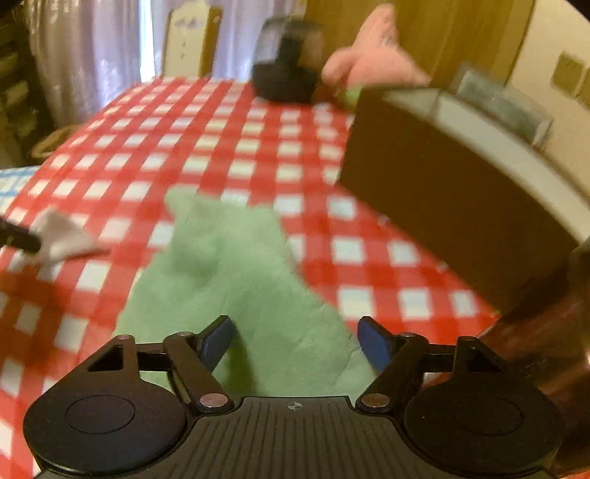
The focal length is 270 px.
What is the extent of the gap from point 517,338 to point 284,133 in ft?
1.195

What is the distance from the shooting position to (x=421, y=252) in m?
0.252

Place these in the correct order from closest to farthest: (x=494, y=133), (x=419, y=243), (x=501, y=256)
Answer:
(x=501, y=256), (x=419, y=243), (x=494, y=133)

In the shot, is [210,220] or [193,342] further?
[210,220]

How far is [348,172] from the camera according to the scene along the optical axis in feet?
0.917

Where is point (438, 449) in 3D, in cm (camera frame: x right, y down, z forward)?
(2.8, 3.8, 3.8)

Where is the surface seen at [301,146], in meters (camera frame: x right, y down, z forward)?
(0.010, -0.146, 0.349)

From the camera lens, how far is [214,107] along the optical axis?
1.320ft

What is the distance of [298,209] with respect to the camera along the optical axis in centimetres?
26.8

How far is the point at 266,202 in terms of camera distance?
270 mm

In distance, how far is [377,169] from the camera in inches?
9.82

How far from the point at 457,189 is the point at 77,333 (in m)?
0.320

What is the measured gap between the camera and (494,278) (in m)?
0.205

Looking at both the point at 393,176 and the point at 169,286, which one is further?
the point at 393,176

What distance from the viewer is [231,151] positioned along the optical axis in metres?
0.321

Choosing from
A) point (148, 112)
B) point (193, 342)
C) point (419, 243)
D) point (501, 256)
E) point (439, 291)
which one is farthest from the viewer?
point (148, 112)

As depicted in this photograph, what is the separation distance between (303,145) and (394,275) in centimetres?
21.7

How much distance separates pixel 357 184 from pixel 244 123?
210 mm

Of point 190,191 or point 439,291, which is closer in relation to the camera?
point 439,291

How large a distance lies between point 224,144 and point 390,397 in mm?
345

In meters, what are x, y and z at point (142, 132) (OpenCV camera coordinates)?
(-0.220, -0.179, 0.330)

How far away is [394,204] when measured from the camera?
0.842ft

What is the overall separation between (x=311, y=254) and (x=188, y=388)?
0.181m
